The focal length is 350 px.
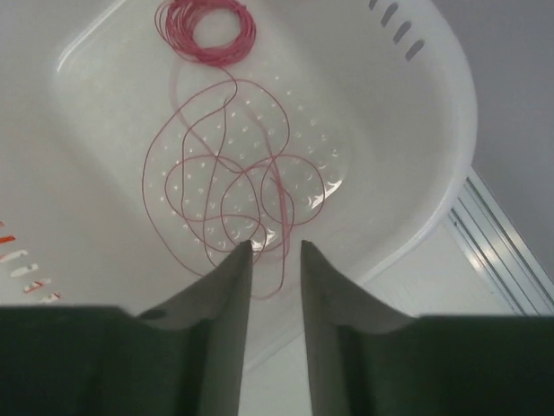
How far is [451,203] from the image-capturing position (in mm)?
187

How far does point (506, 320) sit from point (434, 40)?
0.19 meters

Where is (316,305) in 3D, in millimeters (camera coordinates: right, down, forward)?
(11, 27, 94)

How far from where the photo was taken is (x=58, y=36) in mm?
324

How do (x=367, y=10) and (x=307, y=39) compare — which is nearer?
(x=367, y=10)

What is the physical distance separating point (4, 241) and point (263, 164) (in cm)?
20.8

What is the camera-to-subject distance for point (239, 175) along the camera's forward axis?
0.34m

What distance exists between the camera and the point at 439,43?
183 mm

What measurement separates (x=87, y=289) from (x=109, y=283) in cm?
2.3

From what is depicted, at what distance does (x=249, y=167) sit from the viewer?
0.34 metres

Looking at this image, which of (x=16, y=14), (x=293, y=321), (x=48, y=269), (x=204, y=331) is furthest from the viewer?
(x=16, y=14)

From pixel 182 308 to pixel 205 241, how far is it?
26.9 cm

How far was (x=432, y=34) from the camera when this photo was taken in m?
0.18

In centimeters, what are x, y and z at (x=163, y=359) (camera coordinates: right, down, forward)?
(-1.6, 2.1, 4.8)

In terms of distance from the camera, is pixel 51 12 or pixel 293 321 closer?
pixel 293 321

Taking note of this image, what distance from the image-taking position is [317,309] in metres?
0.09

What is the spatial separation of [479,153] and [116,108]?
13.65 inches

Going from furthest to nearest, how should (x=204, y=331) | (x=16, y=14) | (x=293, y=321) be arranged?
1. (x=16, y=14)
2. (x=293, y=321)
3. (x=204, y=331)

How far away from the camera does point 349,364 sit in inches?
2.07

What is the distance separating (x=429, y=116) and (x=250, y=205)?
0.611ft

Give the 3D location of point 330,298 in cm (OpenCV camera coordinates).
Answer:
(1.3, 2.3, 8.7)

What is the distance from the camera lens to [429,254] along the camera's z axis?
332mm

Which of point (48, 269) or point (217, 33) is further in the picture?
point (217, 33)
